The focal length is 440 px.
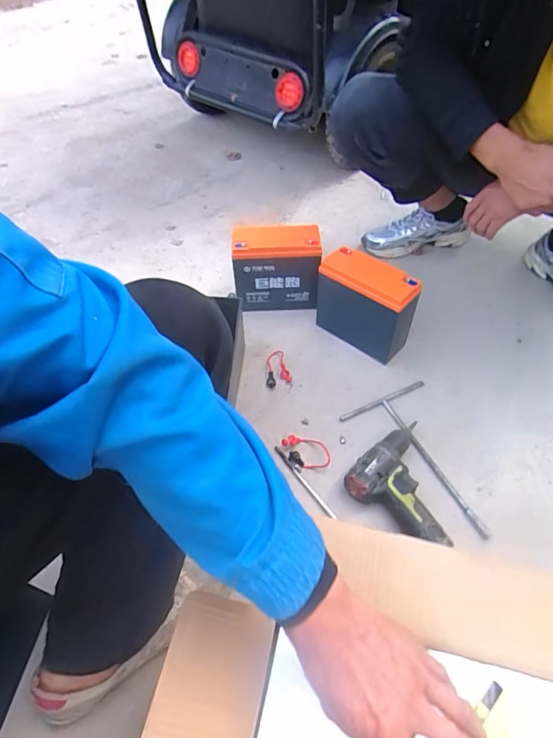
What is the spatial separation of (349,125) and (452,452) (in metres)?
0.631

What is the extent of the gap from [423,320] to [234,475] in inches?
32.80

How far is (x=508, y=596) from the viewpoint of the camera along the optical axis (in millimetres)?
441

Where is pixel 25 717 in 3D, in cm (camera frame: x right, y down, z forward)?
(-31.5, 43.8, 55.8)

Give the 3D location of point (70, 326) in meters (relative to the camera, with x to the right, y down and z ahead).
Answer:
(-0.123, -0.025, 0.264)

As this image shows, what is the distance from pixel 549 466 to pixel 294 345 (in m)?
0.523

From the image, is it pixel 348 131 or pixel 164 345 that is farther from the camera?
pixel 348 131

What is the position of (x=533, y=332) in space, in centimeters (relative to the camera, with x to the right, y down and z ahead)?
(58.1, -8.2, 100.2)

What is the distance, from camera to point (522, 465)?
76.8 centimetres

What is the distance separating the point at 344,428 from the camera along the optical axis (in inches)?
32.09

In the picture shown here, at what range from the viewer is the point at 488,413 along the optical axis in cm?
82.7

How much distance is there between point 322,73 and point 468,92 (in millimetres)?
661

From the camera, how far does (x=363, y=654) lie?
13.16 inches

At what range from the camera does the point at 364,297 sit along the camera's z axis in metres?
0.849

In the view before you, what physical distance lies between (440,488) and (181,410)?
576mm

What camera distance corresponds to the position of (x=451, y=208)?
1.099 metres

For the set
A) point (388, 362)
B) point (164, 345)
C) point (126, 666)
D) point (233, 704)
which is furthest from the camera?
point (388, 362)

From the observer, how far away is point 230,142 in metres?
1.589

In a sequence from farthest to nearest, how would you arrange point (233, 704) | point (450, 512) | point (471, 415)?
point (471, 415) → point (450, 512) → point (233, 704)

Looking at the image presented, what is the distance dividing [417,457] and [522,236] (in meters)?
0.725

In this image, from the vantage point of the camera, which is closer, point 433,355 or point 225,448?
point 225,448

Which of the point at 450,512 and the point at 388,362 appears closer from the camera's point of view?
the point at 450,512

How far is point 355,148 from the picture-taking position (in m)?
0.883
